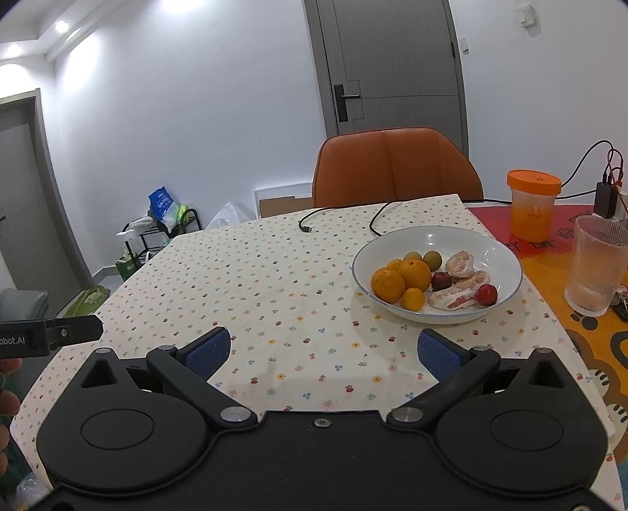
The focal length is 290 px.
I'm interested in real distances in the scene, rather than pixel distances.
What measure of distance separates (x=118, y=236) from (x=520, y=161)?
2.457 metres

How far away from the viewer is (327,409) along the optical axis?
21.5cm

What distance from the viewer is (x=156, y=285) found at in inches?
17.83

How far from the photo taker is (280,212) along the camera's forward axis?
1794mm

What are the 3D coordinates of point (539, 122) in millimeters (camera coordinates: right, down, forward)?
(810, -513, 785)

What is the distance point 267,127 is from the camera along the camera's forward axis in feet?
5.325

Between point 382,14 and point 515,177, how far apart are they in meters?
1.546

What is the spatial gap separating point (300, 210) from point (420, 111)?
37.13 inches

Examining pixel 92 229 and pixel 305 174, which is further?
pixel 92 229

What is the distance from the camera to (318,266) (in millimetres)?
422

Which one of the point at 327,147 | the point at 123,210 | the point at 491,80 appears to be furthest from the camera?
the point at 123,210

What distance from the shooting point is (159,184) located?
1830mm

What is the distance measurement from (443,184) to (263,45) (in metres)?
1.419

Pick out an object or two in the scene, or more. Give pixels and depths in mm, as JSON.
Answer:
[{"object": "flower-print tablecloth", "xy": [274, 283], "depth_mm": 404}, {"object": "red-orange mat", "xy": [556, 283], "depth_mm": 295}]

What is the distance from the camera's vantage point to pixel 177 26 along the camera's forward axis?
129.2 cm

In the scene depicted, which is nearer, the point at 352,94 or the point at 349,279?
the point at 349,279

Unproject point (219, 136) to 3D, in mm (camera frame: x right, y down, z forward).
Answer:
(-655, -775, 1662)

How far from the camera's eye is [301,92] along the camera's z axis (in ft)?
4.972
